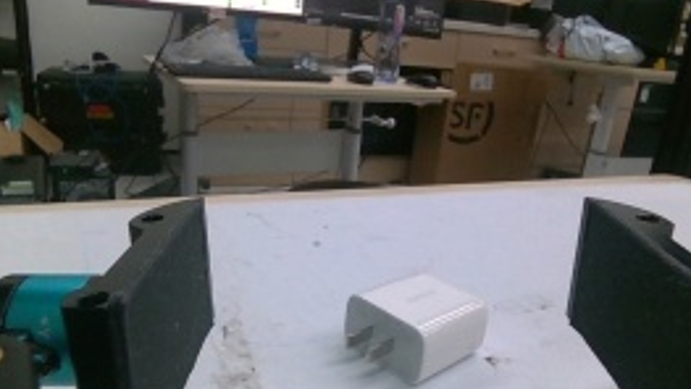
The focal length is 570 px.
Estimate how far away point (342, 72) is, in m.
1.74
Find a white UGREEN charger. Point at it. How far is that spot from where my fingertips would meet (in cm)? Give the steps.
Where the fingertips would meet: pixel (393, 240), depth ≈ 11.2 cm
White UGREEN charger: pixel (416, 321), depth ≈ 24.4 cm
Ahead = object depth - fingertip depth = 24.4 - 11.2 = 13.2 cm
Right of the fingertips ≈ 2.2 cm
Down from the fingertips ≈ 3.7 cm
Total distance = √(ahead² + right² + down²) = √(13.2² + 2.2² + 3.7²) = 13.9 cm
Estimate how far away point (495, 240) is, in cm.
42.8
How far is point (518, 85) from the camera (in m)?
2.74
